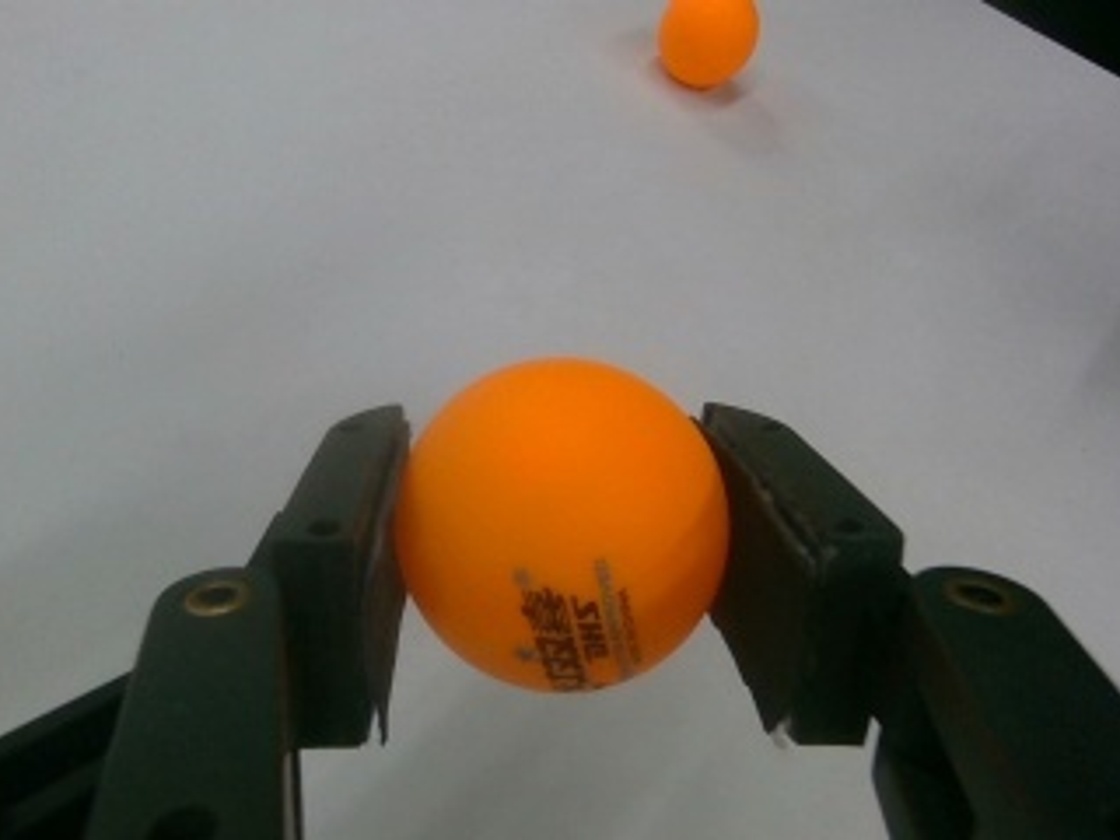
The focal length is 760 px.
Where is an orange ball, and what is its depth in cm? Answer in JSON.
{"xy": [698, 57], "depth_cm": 30.3}
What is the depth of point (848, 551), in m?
0.061
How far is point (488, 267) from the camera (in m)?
0.243
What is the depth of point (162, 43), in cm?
27.6
